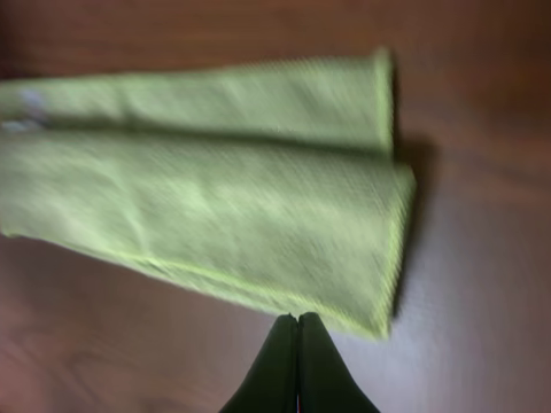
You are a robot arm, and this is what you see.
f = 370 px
is point column 330, row 31 nearer to camera compared to point column 254, row 287
Answer: yes
Work out how far point column 385, row 356 is from the camera's viewpoint. Report lengths in inches. Round it.
Answer: 7 in
which is deeper point column 72, row 320 or point column 207, row 54
Answer: point column 72, row 320
Estimate how far from the lens point column 276, row 240 is. Report lengths in inches. Round it.
Answer: 7 in
